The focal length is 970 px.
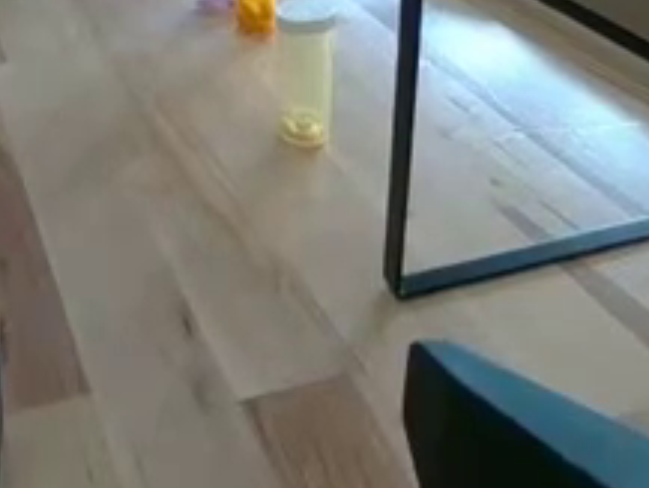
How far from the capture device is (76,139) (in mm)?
451

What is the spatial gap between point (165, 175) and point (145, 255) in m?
0.061

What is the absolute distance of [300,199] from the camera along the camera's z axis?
1.357 ft

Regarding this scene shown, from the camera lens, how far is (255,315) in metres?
0.349

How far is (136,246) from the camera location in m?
0.381

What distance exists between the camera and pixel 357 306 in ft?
1.170

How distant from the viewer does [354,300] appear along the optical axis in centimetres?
36.0

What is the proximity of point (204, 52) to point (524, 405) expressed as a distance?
0.463m

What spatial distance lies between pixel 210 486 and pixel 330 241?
0.432 feet

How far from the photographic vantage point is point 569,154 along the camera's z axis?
449 millimetres

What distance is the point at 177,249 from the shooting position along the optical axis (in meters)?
0.380

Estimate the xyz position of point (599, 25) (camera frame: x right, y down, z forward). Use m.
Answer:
(0.145, -0.120, 0.566)

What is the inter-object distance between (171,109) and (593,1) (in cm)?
24.7

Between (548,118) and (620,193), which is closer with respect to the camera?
(620,193)

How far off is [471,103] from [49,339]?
24.8 cm

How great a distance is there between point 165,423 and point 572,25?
0.368m

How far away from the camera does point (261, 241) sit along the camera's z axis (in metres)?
0.388

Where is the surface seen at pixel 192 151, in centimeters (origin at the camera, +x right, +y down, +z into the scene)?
(-6.2, -4.3, 44.5)

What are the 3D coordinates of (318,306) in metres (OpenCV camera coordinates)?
(-0.004, 0.022, 0.356)
